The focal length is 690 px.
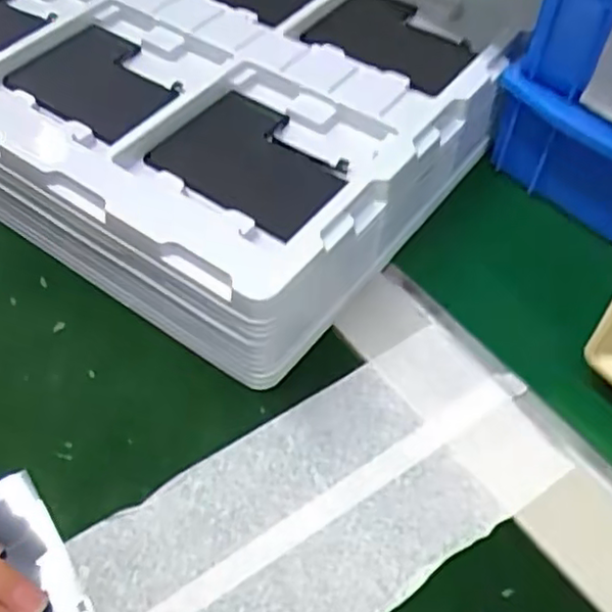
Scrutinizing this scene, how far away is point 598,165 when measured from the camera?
0.35 meters

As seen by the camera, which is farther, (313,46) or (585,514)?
(313,46)

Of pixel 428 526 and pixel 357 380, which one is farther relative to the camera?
pixel 357 380

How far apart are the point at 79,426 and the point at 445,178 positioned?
0.730 ft

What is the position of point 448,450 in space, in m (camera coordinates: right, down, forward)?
(0.060, 0.061, 0.297)

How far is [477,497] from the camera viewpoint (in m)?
0.29

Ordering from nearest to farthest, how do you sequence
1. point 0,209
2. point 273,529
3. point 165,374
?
point 273,529, point 165,374, point 0,209

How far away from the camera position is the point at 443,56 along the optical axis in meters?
0.40

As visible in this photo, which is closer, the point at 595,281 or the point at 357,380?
the point at 357,380

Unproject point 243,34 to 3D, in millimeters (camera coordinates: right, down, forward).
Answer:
(-34, -149, 378)

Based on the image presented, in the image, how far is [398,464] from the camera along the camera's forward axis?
11.54 inches

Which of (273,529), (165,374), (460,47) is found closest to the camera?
(273,529)

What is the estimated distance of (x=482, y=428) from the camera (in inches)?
11.97

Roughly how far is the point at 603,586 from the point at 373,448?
0.321ft

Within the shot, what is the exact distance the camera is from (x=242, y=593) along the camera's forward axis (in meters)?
0.26

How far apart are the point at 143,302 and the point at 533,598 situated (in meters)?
0.21

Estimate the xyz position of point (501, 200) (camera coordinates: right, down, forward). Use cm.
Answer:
(11.5, -6.2, 41.8)

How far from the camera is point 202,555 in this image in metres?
0.27

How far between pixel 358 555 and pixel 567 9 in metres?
0.25

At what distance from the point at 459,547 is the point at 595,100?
0.22 metres

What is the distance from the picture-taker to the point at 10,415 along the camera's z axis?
0.968 feet

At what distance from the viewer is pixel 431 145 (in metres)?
0.34

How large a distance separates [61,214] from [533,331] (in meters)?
0.29
